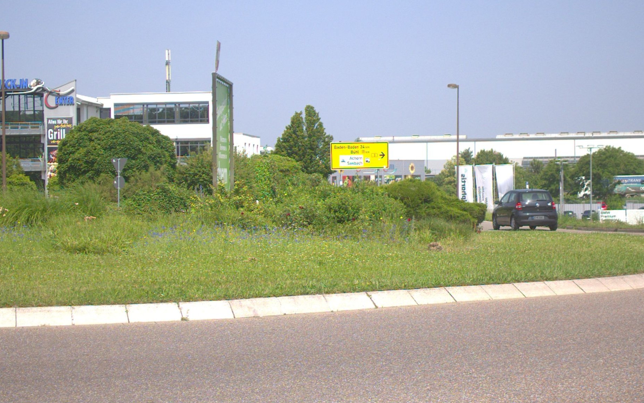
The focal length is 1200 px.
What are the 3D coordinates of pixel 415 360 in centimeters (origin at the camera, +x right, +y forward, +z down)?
(72, 917, 121)

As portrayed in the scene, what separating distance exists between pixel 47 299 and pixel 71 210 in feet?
24.5

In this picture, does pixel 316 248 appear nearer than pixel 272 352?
No

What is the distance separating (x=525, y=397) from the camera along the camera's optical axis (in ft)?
25.4

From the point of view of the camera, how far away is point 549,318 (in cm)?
1173

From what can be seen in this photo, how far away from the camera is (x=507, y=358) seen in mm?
9286

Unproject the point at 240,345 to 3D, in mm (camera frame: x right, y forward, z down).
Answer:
(-672, 9827, 1174)

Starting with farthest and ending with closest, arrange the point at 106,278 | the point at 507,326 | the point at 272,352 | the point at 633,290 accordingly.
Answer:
the point at 633,290, the point at 106,278, the point at 507,326, the point at 272,352

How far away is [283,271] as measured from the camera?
14253mm

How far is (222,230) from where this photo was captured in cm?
1722

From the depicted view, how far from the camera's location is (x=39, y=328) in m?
10.9

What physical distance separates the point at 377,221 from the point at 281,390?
11.1 meters

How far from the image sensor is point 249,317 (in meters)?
11.7

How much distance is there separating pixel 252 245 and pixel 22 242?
3265 millimetres

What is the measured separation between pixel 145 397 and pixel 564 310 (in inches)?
228

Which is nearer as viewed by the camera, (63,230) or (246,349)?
(246,349)

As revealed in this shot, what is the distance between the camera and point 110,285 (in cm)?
1257

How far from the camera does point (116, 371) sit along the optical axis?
8740 millimetres

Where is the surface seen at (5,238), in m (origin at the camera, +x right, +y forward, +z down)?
(-4.52, 17.08, 0.53)

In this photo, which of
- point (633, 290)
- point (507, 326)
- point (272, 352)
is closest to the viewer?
point (272, 352)

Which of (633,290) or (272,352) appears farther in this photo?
(633,290)

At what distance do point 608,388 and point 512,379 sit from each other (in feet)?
2.21

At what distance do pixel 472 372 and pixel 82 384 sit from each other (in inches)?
109
